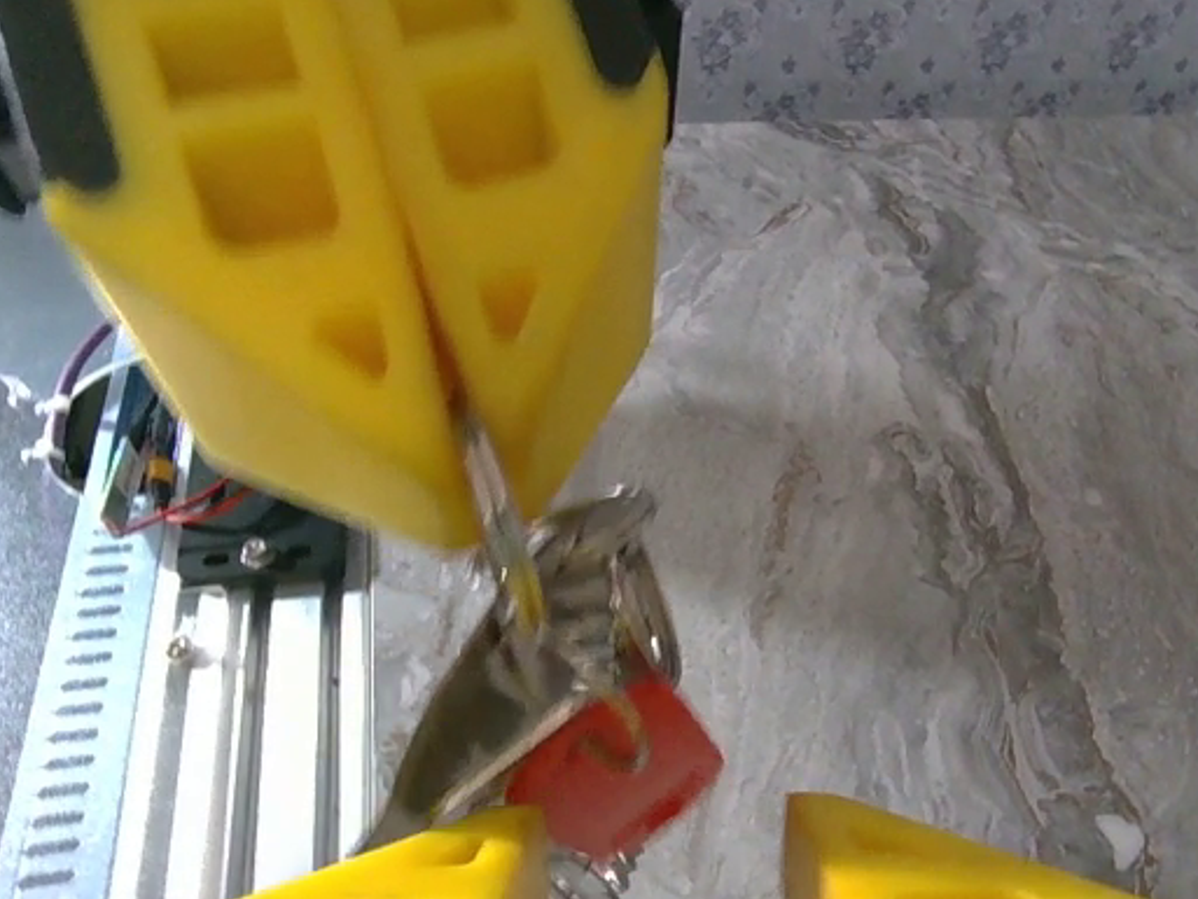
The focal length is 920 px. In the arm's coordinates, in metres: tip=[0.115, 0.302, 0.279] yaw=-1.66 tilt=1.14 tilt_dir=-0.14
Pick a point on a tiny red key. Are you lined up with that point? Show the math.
Tiny red key: at (603, 788)
Going straight down, the gripper lands: below the picture
Error right in the picture ~ -0.006 m
Error up in the picture ~ 0.004 m
Picture right, in the arm's axes = (cos(yaw), sin(yaw)) = (cos(-1.66), sin(-1.66)) = (-0.089, -0.996)
Picture up, in the arm's axes = (-sin(yaw), cos(yaw)) = (0.996, -0.089)
Move = error right * picture right + error up * picture up = -0.006 * (-0.089, -0.996) + 0.004 * (0.996, -0.089) = (0.005, 0.006) m
Goal = tip + move = (0.115, 0.302) + (0.005, 0.006) = (0.120, 0.308) m
Distance to move = sqrt(0.005**2 + 0.006**2) = 0.008 m
Lined up (within 0.02 m)? 0.008 < 0.02, so yes
